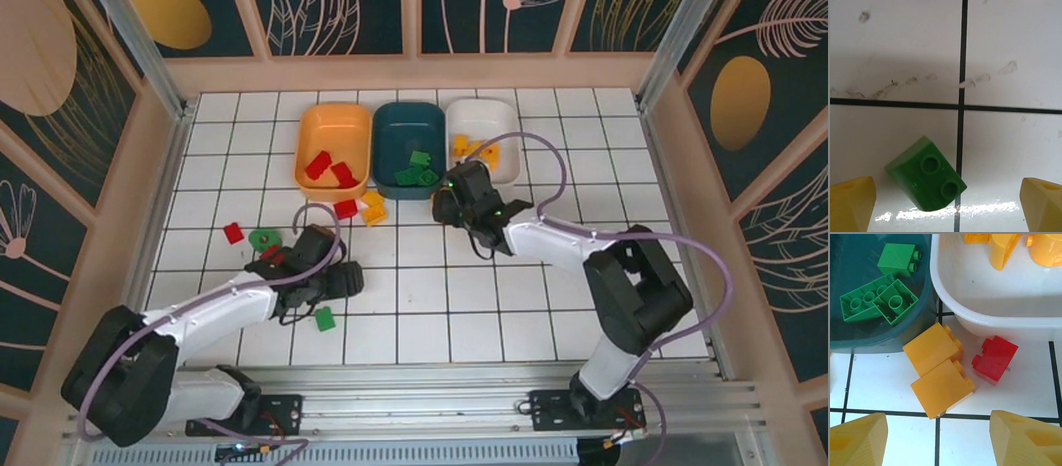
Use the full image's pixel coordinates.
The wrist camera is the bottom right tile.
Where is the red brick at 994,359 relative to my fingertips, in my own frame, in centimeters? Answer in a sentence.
In gripper coordinates, the offset from the fingertips to the red brick at 994,359 is 4.4 cm right, 0.3 cm up and 5.9 cm forward.
